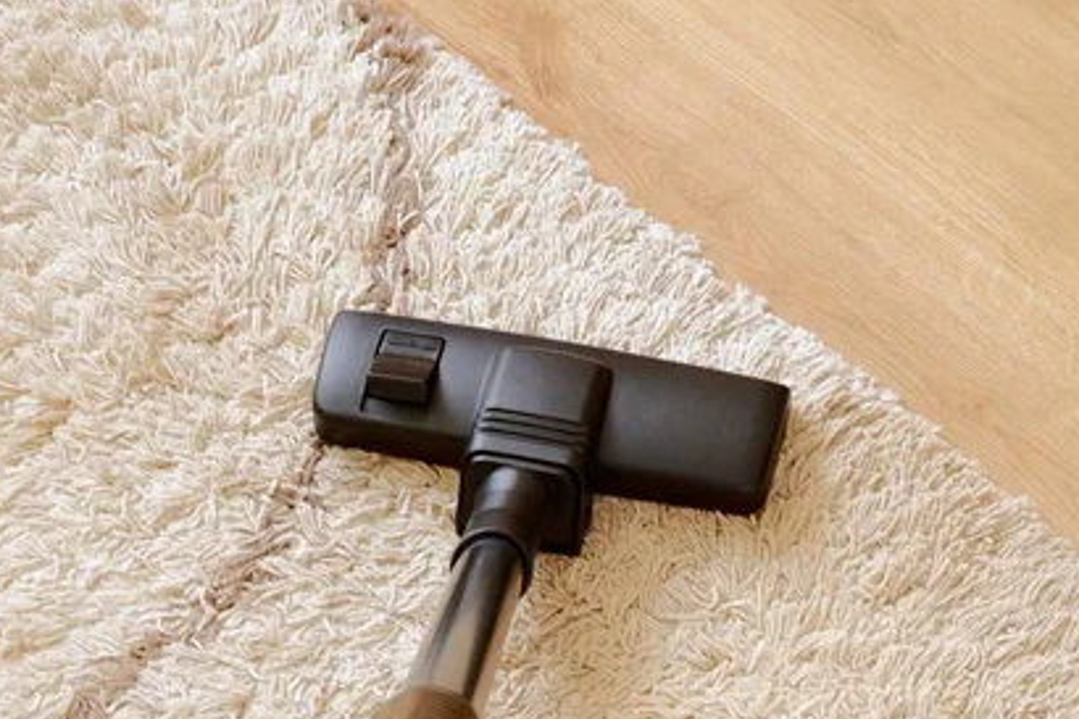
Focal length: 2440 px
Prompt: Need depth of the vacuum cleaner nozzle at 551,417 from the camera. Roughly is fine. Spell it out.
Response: One hundred thirty-eight centimetres

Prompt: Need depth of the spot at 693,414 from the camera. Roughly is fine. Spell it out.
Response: One hundred forty-one centimetres

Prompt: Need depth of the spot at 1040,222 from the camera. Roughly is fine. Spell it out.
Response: One hundred fifty-four centimetres

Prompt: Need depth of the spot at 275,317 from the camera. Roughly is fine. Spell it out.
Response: One hundred fifty centimetres

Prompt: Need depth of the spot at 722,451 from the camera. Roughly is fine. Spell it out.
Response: One hundred forty centimetres

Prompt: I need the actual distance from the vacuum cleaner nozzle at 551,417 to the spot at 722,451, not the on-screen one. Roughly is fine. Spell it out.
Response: Ten centimetres

